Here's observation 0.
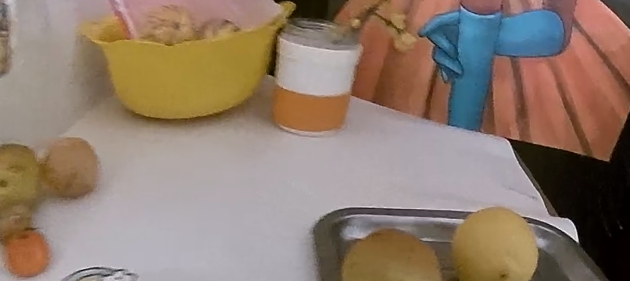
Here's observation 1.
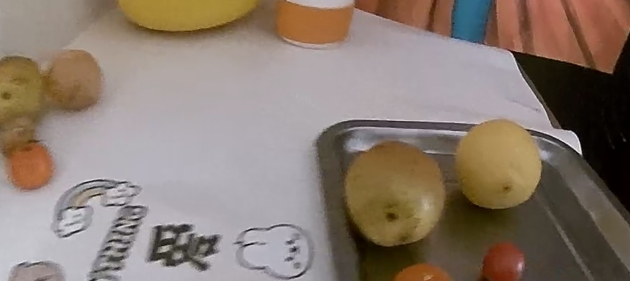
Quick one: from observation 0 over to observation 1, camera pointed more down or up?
down
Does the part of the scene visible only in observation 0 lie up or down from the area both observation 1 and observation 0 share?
up
